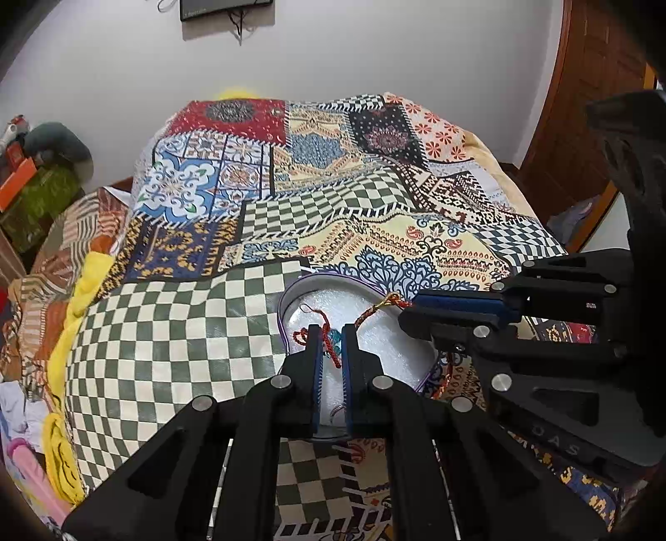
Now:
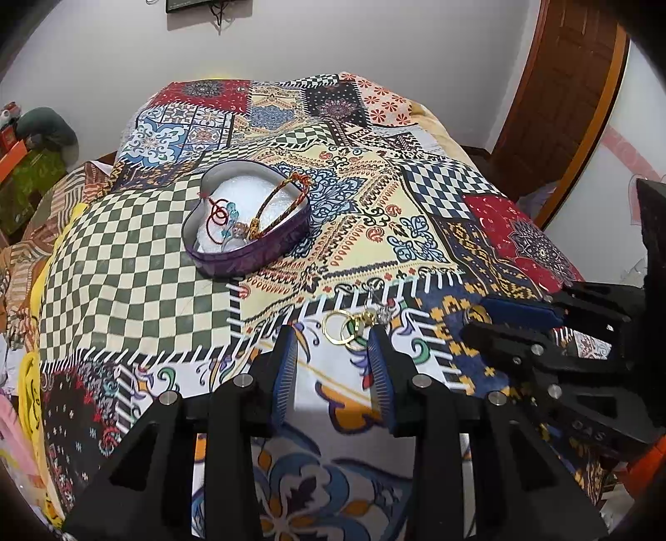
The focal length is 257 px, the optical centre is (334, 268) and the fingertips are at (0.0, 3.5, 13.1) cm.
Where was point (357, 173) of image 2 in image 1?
[464, 274]
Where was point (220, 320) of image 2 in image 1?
[335, 489]
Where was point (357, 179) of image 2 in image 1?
[468, 286]
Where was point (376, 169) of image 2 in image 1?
[486, 269]
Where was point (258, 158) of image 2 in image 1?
[335, 241]
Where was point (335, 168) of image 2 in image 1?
[431, 257]
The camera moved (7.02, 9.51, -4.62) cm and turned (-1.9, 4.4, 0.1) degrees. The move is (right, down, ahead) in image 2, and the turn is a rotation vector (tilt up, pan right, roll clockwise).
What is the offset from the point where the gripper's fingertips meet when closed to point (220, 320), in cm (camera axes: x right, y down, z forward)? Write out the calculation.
Same point in image 1: (335, 489)
Lens distortion: too large to triangulate
Depth ≈ 16.3 cm
Right of the camera ≈ -7.9 cm
Down from the camera ≈ 3.6 cm
From the fingertips = (right, down, depth) - fingertips = (-7.9, 3.6, 16.3) - (0.0, 3.5, 13.1) = (-7.9, 0.1, 3.2) cm
If I closed now, would that point be between the fingertips? no
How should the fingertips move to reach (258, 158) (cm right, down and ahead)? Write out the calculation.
Same point in image 1: (335, 241)
Lens distortion: too large to triangulate
Depth ≈ 26.0 cm
Right of the camera ≈ -8.5 cm
Down from the camera ≈ -12.4 cm
From the fingertips = (right, down, depth) - fingertips = (-8.5, -12.4, 26.0) - (0.0, 3.5, 13.1) = (-8.5, -15.9, 12.9) cm
If I closed now, would that point be between the fingertips? no
